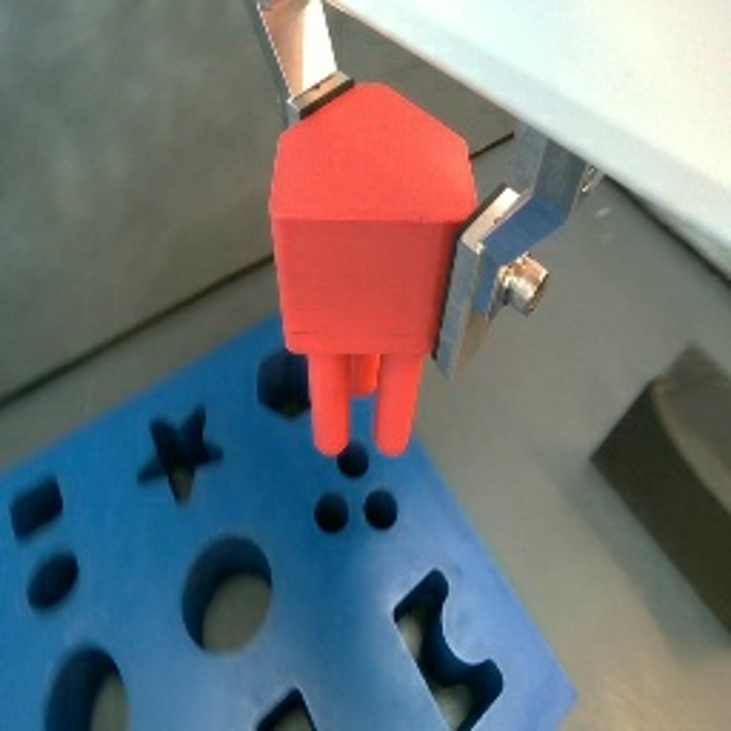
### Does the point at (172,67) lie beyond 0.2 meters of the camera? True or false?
true

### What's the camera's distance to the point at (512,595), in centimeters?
22.3 centimeters

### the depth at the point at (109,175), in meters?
0.319 meters

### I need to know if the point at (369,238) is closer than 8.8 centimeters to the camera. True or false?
false

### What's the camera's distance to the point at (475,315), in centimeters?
12.6 centimeters

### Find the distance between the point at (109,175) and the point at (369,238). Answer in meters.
0.281 meters

